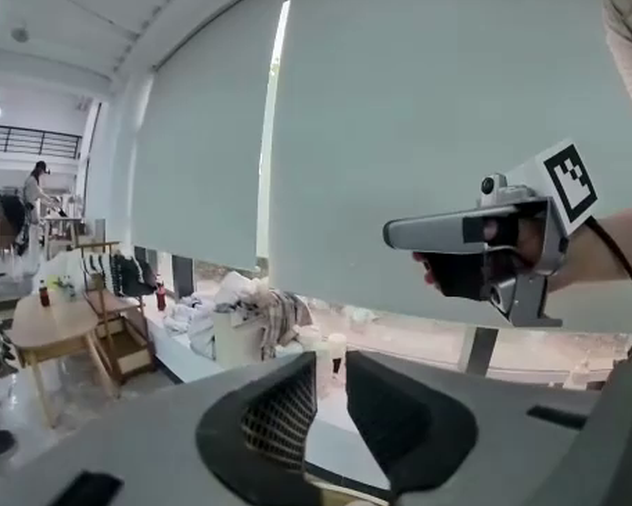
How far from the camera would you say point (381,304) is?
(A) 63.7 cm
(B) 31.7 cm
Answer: (A)
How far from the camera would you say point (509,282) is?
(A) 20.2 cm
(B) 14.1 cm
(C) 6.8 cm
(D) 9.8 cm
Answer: (B)
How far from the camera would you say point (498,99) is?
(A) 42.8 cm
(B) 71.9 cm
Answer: (A)
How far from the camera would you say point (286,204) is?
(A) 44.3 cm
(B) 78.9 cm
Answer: (B)
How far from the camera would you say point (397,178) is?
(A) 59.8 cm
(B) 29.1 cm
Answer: (A)
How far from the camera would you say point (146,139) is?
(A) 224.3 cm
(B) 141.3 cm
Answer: (B)
